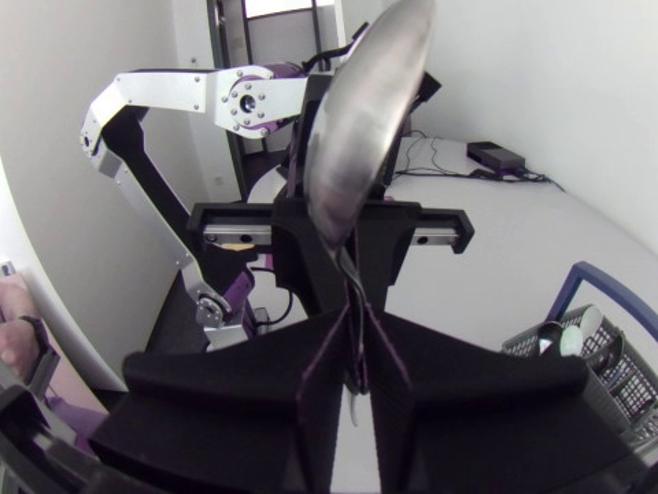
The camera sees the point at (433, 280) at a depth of 21.7 inches.
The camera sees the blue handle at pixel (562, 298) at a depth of 9.8 inches.
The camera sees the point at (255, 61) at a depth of 147.2 inches.
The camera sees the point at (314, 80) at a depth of 5.2 inches.
